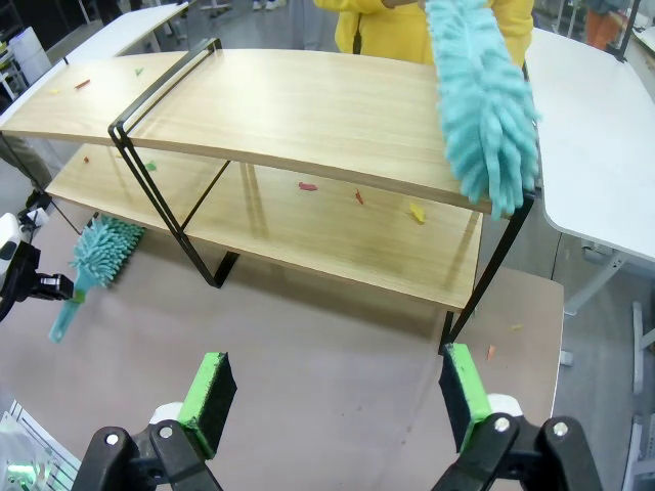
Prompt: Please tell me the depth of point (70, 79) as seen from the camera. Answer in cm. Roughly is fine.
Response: 49 cm.

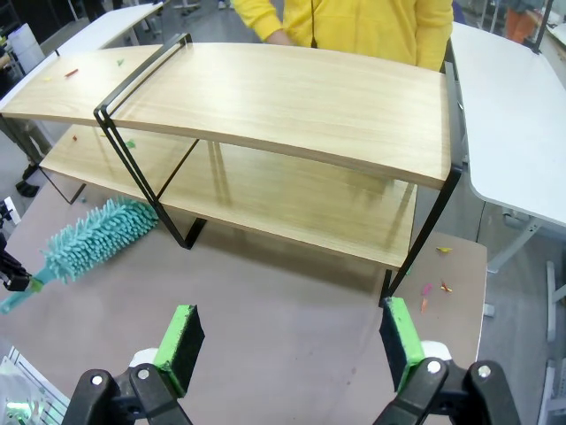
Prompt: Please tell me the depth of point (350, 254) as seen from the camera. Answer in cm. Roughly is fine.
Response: 43 cm.

